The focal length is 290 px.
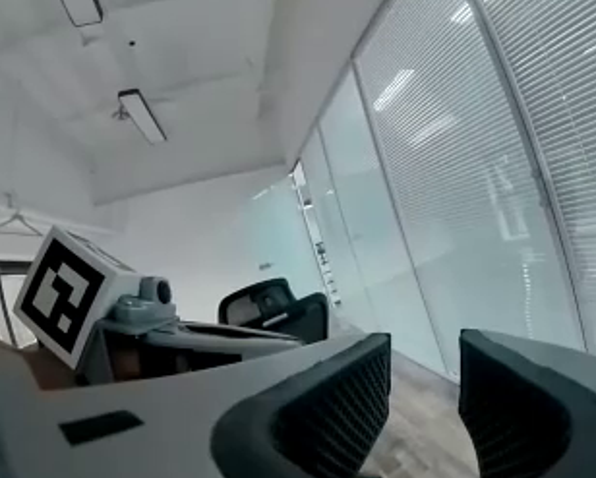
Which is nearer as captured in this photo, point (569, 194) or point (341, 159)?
point (569, 194)

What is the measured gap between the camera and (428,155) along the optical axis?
54.32 inches

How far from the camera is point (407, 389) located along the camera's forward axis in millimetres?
2023

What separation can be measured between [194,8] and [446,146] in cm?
276.2

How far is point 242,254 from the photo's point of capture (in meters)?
4.847

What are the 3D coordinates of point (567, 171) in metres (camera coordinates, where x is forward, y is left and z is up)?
(0.660, -0.865, 0.203)

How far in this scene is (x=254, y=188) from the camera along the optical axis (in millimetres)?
4851

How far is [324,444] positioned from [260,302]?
1114 millimetres

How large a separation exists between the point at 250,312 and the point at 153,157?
4455 mm

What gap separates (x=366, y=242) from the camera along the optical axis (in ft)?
8.476

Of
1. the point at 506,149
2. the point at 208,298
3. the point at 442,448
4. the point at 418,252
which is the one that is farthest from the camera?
the point at 208,298

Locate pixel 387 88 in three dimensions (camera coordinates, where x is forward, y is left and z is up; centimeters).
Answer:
(158.4, -49.5, 92.2)

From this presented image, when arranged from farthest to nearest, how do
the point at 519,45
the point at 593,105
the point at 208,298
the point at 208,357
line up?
the point at 208,298
the point at 519,45
the point at 593,105
the point at 208,357

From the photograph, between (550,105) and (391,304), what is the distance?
206.5 centimetres

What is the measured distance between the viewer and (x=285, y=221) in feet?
15.788

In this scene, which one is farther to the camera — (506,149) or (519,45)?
(506,149)

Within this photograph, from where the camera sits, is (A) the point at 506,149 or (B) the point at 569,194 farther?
(A) the point at 506,149

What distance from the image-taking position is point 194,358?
0.202 meters

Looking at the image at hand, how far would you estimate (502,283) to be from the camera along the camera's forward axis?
3.635 feet

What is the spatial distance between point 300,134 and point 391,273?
2208 mm

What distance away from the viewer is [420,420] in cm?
161.8

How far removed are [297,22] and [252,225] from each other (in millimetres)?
3031

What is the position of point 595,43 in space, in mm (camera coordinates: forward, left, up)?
(416, -800, 563)
